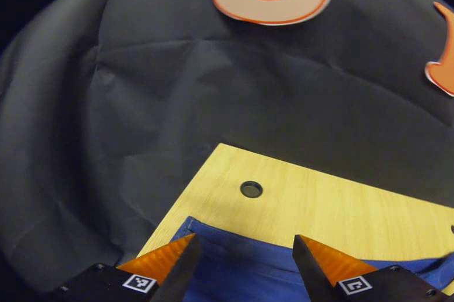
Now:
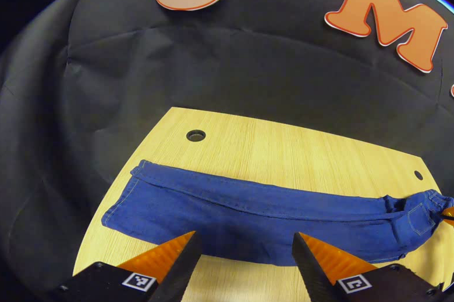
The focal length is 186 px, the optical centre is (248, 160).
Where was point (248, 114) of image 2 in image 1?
[310, 166]
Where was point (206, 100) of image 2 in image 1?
[264, 143]
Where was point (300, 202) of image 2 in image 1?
hidden
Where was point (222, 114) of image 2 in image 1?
[278, 162]
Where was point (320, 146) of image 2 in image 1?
[380, 209]
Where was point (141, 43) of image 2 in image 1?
[192, 59]
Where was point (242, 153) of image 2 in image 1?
[302, 217]
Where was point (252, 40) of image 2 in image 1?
[338, 79]
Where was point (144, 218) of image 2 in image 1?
hidden
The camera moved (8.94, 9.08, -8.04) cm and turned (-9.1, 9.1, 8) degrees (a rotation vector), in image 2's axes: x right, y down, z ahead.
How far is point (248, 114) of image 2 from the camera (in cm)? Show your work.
Same point in image 1: (310, 166)
Lens distortion: too large to triangulate
Estimated depth ≈ 60.1 cm
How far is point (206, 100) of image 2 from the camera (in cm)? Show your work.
Same point in image 1: (264, 143)
Lens distortion: too large to triangulate
Estimated depth ≈ 57.6 cm
